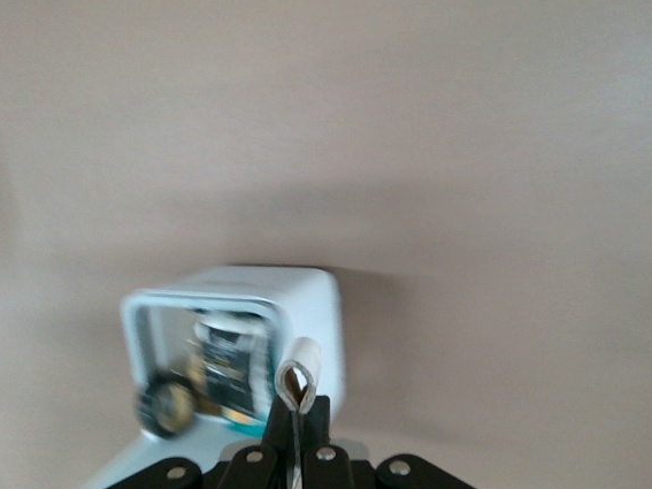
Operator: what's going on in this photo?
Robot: a black gripper is holding something pale and curled in front of a white bin with a few items in it, against a plain beige-grey background, and it's all a bit blurry.
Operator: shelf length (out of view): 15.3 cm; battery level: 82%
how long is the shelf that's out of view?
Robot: 15.3 cm
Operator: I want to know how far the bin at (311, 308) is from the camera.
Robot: 0.359 m
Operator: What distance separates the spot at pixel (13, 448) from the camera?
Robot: 0.671 m
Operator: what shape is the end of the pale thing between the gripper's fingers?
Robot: a teardrop-like loop
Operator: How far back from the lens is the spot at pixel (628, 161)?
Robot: 0.315 m
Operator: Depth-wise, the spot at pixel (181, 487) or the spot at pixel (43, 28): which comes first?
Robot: the spot at pixel (181, 487)
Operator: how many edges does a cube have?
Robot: a cube has 12 edges.
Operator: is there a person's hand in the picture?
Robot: no, there isn't
